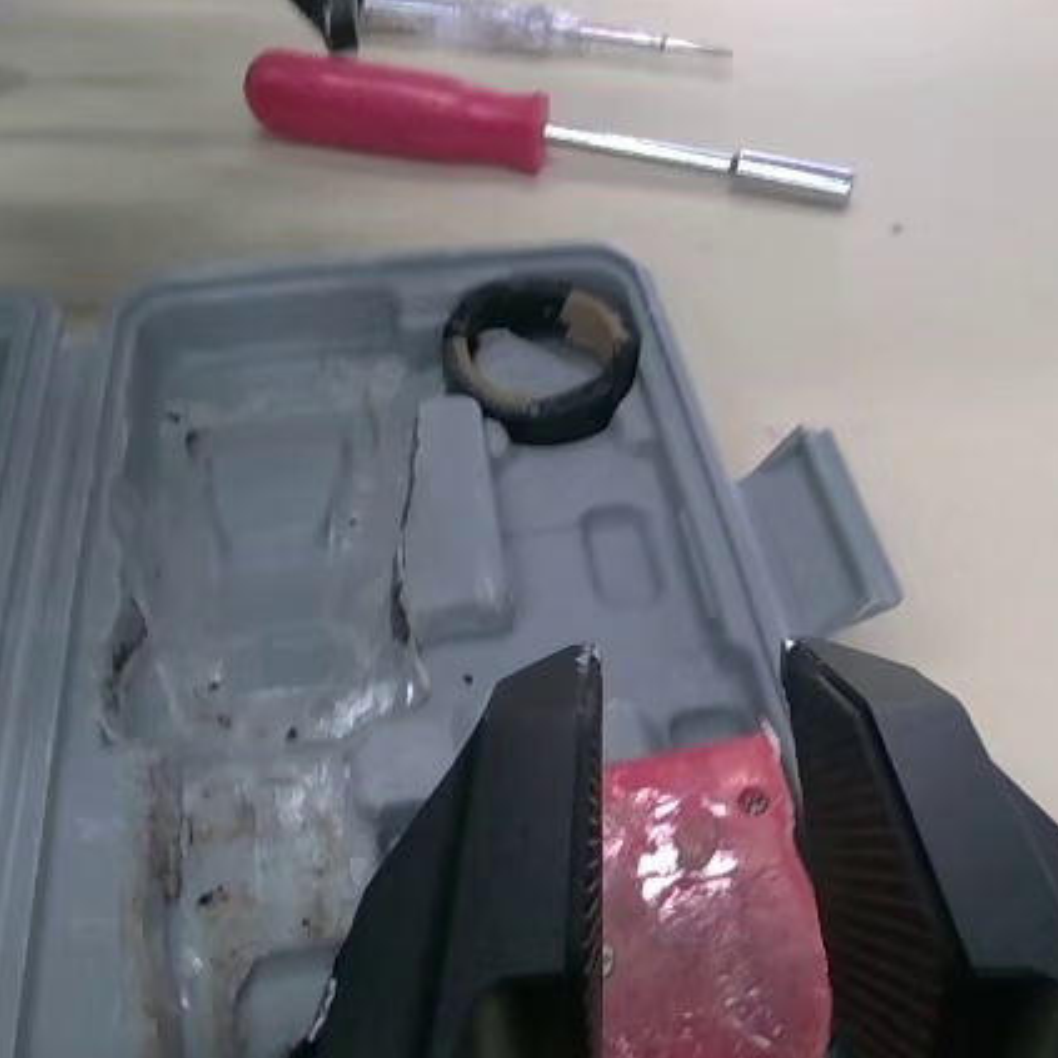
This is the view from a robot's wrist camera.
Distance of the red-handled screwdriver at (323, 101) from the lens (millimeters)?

275 mm

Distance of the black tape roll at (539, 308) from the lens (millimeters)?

232 mm

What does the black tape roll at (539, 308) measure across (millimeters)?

45 mm

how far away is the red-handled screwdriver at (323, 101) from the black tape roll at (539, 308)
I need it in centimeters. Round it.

10 cm

